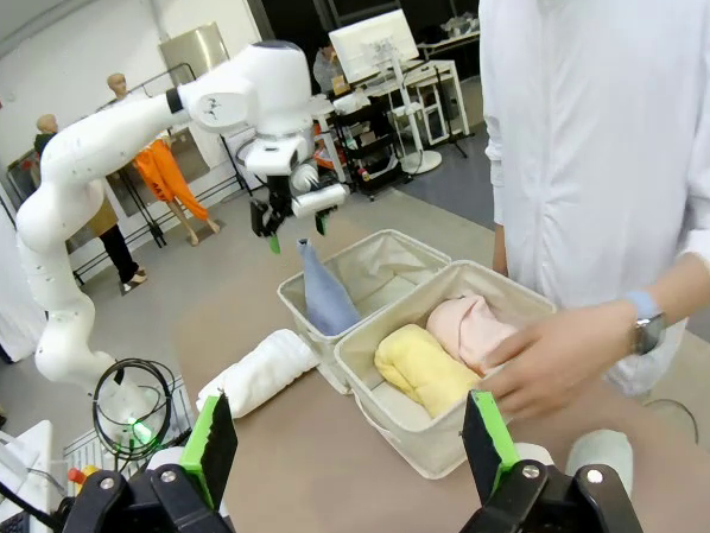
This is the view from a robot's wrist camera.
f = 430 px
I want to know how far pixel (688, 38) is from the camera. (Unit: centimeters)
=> 31.6 centimeters
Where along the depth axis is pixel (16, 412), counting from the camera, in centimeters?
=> 247.2 centimeters
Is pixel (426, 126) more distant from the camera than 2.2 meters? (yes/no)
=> yes
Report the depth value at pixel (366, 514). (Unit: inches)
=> 21.3 inches
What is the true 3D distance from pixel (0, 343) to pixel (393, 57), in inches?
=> 169.5 inches
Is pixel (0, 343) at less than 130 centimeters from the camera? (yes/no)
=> no
